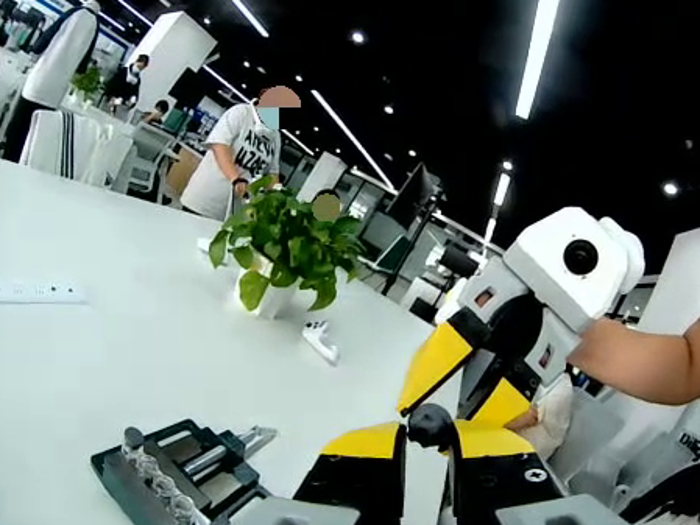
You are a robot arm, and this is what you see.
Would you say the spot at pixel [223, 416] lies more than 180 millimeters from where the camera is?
Yes.
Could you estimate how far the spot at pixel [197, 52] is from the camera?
Roughly 4505 millimeters.
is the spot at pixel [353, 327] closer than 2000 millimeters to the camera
Yes.
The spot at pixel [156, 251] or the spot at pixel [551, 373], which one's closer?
The spot at pixel [551, 373].
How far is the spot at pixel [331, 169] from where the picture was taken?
Roughly 5887 millimeters.
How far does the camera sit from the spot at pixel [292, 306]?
Roughly 920 millimeters.
